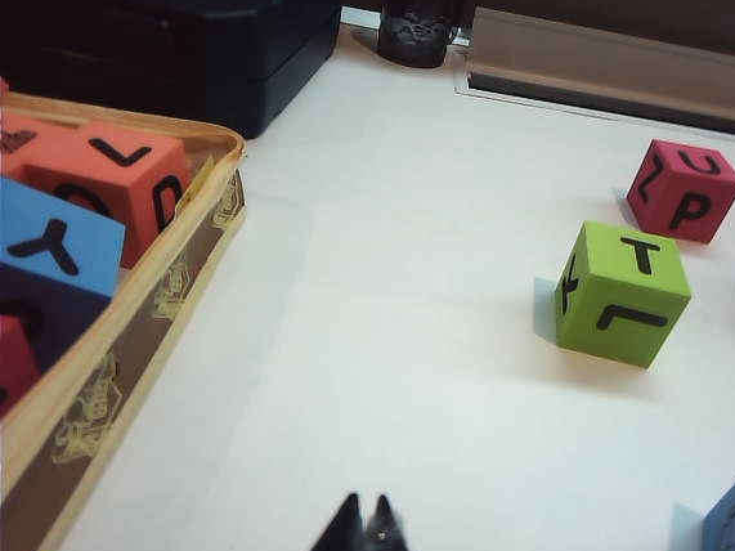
**Question:** Based on the image, should the gripper go right or left to steer clear of the lime green block at <622, 294>?
**Answer:** left

**Question:** How do I get the lime green block at <622, 294> to the location of the yellow-rimmed tray at <155, 296>? Answer in camera directions: left/right, up/down, forward/back. In inches, please.
**Answer:** left by 8.2 inches, then down by 0.0 inches, then back by 1.5 inches

**Question:** If you use the red block at <684, 189> as a reference, is the yellow-rimmed tray at <155, 296> on the left or the right in the photo?
**Answer:** left

**Question:** Destination is the red block at <684, 189>. Moving the yellow-rimmed tray at <155, 296> there: closer to the camera or farther from the camera?
**Answer:** farther

**Question:** To get to the red block at <684, 189>, what vertical direction in the photo does the yellow-rimmed tray at <155, 296> need to move in?
**Answer:** up

